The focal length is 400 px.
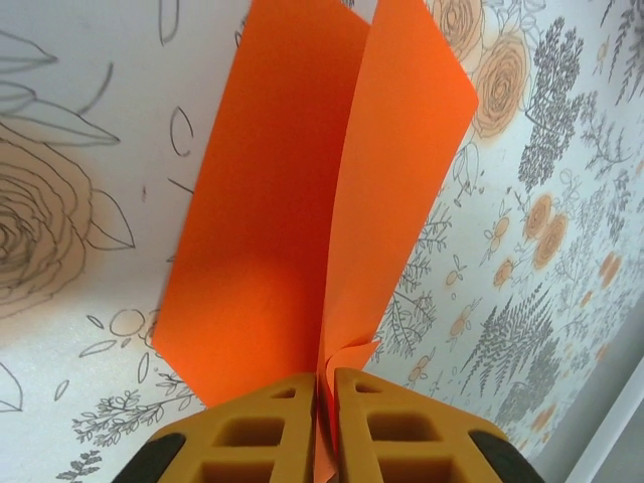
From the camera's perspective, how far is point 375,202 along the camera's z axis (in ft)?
0.425

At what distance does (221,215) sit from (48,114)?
0.139 ft

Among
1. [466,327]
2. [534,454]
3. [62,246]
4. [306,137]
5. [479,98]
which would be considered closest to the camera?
[62,246]

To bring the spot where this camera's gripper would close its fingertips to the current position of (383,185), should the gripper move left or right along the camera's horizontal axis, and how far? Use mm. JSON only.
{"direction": "right", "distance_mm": 20}

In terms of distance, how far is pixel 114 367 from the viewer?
103 mm

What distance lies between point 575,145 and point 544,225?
0.050m

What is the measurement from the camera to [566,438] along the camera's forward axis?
63.7cm

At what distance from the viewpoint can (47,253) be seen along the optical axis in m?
0.083

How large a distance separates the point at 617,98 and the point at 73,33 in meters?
0.286

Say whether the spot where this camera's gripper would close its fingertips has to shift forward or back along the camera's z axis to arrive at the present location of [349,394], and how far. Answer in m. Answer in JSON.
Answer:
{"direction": "back", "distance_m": 0.017}

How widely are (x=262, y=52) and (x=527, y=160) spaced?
159mm

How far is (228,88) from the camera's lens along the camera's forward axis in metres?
0.092

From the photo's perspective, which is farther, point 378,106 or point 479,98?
point 479,98

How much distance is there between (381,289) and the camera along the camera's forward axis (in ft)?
0.504

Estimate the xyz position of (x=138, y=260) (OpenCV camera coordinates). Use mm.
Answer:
(-44, 4, 96)

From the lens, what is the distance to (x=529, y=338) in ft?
1.058

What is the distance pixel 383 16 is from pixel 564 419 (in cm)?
71.0

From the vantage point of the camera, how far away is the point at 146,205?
0.301ft

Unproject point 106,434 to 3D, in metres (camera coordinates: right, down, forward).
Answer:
(-0.059, 0.054, 0.110)

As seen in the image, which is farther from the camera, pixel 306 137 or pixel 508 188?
pixel 508 188

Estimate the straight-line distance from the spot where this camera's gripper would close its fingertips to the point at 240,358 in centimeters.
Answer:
3.7

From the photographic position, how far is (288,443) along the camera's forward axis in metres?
0.061

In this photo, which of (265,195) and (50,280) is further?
(265,195)

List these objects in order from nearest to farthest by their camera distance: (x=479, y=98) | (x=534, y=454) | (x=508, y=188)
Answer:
1. (x=479, y=98)
2. (x=508, y=188)
3. (x=534, y=454)

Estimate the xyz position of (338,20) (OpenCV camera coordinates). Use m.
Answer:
(0.005, -0.056, 0.100)

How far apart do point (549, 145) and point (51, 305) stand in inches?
8.93

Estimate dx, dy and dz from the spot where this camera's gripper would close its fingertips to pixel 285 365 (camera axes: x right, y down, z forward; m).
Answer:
(-0.012, 0.004, 0.031)
